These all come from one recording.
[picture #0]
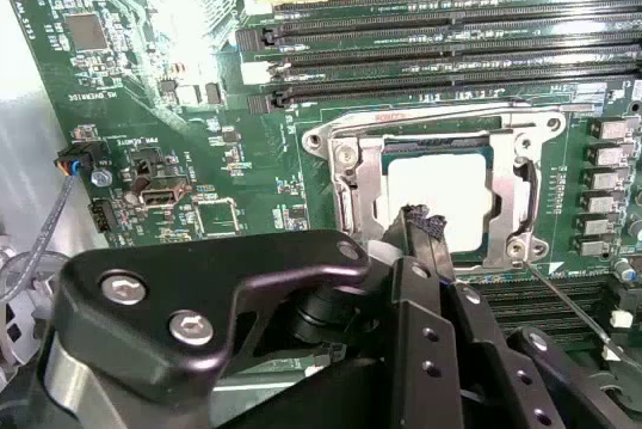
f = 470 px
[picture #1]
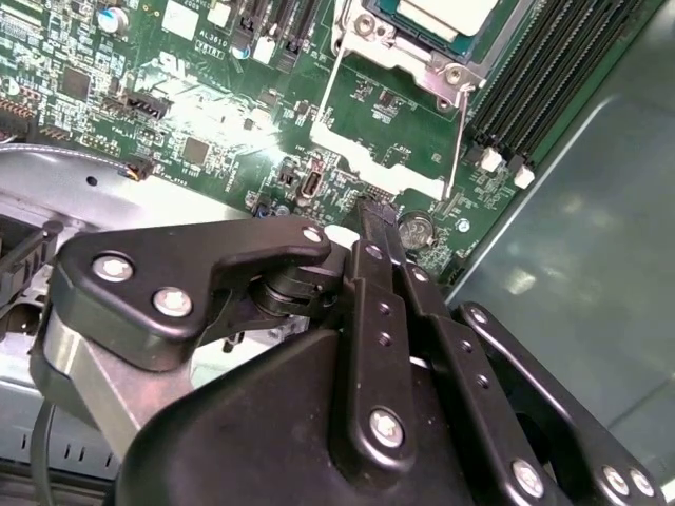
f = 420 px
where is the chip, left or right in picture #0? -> Left.
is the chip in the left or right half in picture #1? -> Left.
